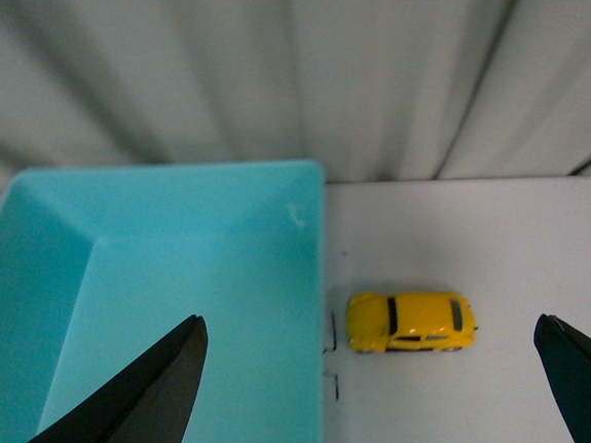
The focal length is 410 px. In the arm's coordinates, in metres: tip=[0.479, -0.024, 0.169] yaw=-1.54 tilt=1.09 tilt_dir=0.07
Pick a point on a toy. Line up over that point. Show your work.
Toy: at (411, 322)
Spot straight below the gripper: (353, 434)
Gap right in the picture: about 0.045 m
Gap up in the picture: about 0.073 m
Picture right, in the arm's axes = (cos(yaw), sin(yaw)) = (cos(-1.54), sin(-1.54)) = (0.031, -1.000)
Picture up, in the arm's axes = (-sin(yaw), cos(yaw)) = (1.000, 0.031)
Move = gap right * picture right + gap up * picture up = 0.045 * (0.031, -1.000) + 0.073 * (1.000, 0.031) = (0.074, -0.043) m
Target = tip + move = (0.479, -0.024) + (0.074, -0.043) = (0.553, -0.067) m
Length of the move = sqrt(0.074^2 + (-0.043)^2) = 0.086 m
Lined up before the move (within 0.02 m)? 0.086 >= 0.02, so no
